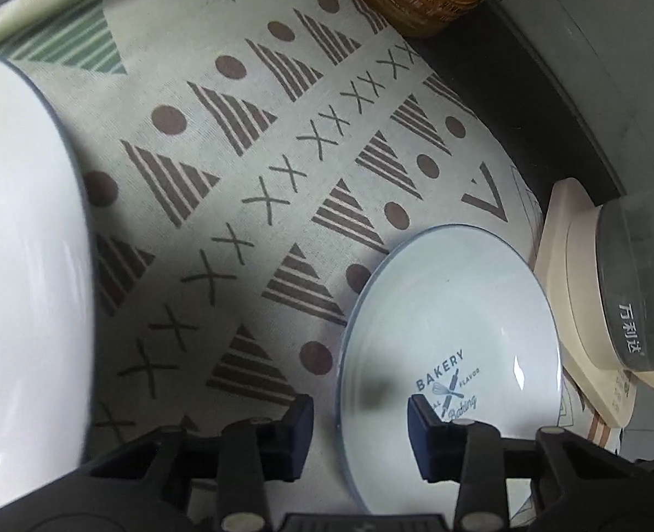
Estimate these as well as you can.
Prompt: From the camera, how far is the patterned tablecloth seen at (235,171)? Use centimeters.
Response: Depth: 18 centimeters.

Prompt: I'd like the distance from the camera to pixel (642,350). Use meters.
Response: About 0.22 meters.

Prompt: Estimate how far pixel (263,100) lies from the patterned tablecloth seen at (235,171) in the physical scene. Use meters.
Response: Straight line: 0.04 meters.

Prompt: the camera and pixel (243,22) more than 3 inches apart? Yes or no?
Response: yes

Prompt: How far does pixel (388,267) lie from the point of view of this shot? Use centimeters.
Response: Approximately 17 centimeters.

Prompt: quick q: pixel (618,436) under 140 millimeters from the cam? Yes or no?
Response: no

